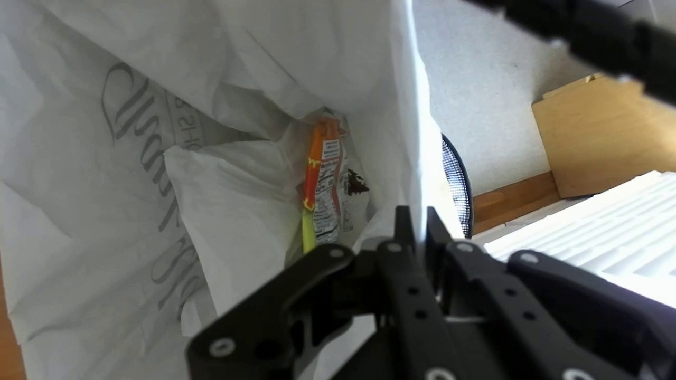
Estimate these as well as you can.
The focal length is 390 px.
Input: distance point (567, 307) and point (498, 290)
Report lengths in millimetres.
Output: 29 millimetres
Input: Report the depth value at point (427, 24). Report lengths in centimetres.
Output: 159.9 centimetres
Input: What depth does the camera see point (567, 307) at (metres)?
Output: 0.110 metres
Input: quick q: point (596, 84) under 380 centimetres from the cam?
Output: yes
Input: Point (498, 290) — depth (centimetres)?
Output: 9.8 centimetres
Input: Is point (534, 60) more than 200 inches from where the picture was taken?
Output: no
